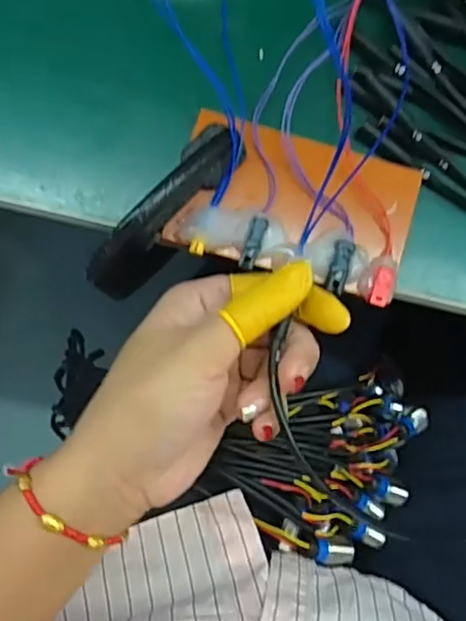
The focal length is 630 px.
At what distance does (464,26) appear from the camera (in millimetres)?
330

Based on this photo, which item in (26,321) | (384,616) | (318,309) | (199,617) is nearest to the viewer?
(318,309)

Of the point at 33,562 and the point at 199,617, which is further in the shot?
the point at 199,617

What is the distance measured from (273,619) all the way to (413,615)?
0.112 meters

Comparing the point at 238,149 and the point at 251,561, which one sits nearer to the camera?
the point at 238,149

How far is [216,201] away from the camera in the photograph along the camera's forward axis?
313mm

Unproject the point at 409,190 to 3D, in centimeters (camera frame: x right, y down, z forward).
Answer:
(9.0, -6.2, 32.2)

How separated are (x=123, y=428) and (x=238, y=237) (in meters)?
0.107

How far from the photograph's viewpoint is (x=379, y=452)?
0.479m

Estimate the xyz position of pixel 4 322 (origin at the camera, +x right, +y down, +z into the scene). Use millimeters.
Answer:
(-386, 20, 1072)

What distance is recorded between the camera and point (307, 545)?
42.3 cm

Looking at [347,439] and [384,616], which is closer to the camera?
[384,616]

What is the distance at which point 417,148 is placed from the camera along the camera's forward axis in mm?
325

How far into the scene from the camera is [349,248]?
311 mm

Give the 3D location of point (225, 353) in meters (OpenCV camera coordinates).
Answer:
(-0.003, 0.019, 0.280)

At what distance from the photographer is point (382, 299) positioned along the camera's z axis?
0.304 m

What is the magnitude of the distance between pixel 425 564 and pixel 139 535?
20.2 cm

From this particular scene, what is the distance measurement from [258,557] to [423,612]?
0.118 meters

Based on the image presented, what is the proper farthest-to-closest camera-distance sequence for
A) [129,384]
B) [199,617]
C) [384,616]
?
[384,616] > [199,617] > [129,384]

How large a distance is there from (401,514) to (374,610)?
91 mm

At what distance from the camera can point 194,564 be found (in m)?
0.396

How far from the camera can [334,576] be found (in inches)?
16.43

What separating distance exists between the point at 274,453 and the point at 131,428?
0.574 feet
